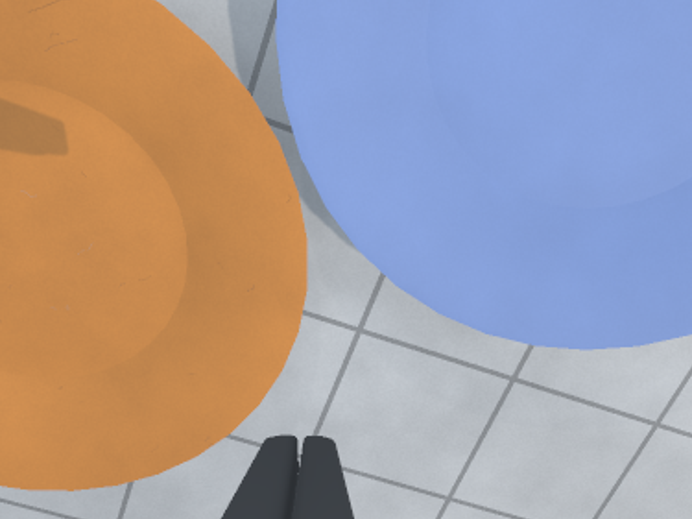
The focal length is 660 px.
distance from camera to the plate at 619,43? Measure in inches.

Roughly 6.9 inches

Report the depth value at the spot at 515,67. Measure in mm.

Roughly 178 millimetres

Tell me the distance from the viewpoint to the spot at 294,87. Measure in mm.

Roughly 165 millimetres

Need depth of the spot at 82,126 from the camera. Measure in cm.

Roughly 18.8 centimetres

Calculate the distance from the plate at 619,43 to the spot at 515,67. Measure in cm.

Roughly 2.8 centimetres

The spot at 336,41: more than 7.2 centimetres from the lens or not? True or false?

True

